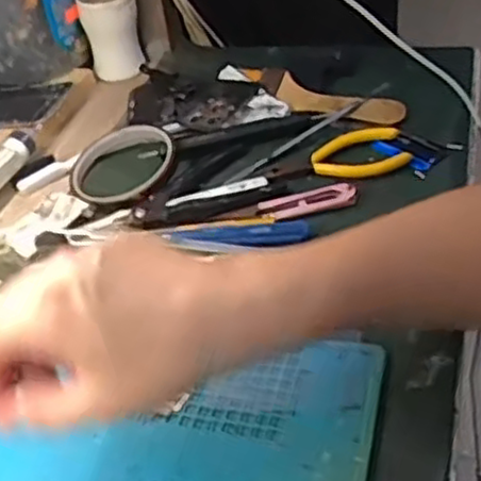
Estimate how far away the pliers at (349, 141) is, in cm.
57.7
